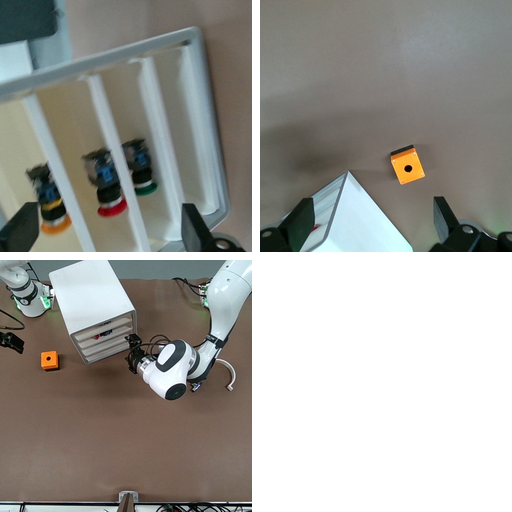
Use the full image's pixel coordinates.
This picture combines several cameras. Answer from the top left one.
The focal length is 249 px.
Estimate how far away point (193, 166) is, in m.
0.382
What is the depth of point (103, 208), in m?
0.311
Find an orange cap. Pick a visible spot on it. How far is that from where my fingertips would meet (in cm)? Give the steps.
Where the fingertips would meet: at (109, 217), depth ≈ 16.4 cm
Orange cap: at (53, 220), depth ≈ 27.2 cm
Forward = object depth - fingertip depth = 27.2 - 16.4 = 10.8 cm
Right of the fingertips ≈ -6.9 cm
Down from the fingertips ≈ 4.5 cm
Distance = sqrt(forward^2 + right^2 + down^2) = sqrt(10.8^2 + (-6.9)^2 + 4.5^2) = 13.6 cm
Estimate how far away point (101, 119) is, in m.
0.262
